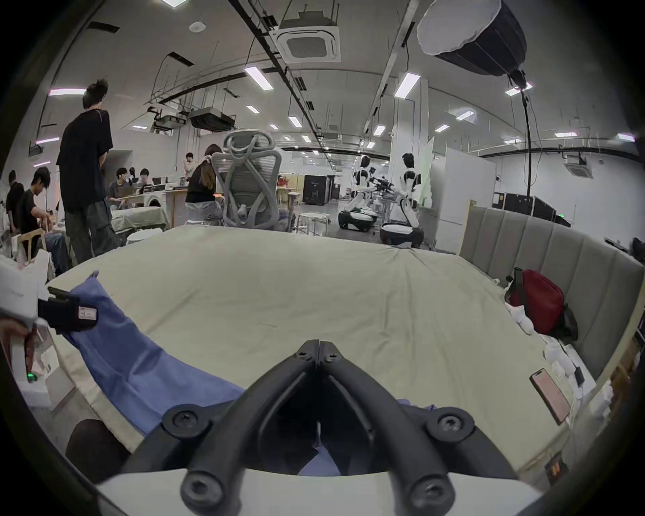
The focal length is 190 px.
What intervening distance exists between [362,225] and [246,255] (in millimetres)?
3208

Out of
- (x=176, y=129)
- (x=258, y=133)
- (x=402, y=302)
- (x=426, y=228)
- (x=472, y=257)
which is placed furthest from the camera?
(x=176, y=129)

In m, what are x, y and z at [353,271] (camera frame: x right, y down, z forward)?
(0.111, 0.048, 0.682)

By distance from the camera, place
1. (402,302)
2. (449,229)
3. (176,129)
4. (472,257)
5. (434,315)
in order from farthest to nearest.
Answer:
(176,129), (449,229), (472,257), (402,302), (434,315)

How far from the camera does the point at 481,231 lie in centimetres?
82.0

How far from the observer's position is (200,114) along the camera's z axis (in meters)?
4.144

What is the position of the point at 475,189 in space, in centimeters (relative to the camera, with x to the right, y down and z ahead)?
(248.4, -111.4, 231.5)

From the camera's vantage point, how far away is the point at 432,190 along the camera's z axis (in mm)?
3036

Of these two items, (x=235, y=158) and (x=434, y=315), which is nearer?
(x=434, y=315)

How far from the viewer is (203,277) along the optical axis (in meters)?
0.522

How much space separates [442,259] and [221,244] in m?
1.149

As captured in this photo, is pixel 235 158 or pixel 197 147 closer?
pixel 235 158

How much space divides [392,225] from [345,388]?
3158mm

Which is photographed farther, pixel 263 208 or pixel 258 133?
pixel 263 208

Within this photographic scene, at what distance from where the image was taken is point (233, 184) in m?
1.193

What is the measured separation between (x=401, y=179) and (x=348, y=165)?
195.60 inches

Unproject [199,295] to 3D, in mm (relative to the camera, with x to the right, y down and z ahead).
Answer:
(-324, 97, 429)

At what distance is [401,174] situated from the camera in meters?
2.693

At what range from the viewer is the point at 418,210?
303.1 cm

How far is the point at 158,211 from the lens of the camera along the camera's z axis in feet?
5.144

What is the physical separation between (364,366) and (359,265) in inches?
19.15

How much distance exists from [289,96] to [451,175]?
600.5cm

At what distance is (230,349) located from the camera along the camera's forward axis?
0.969 ft
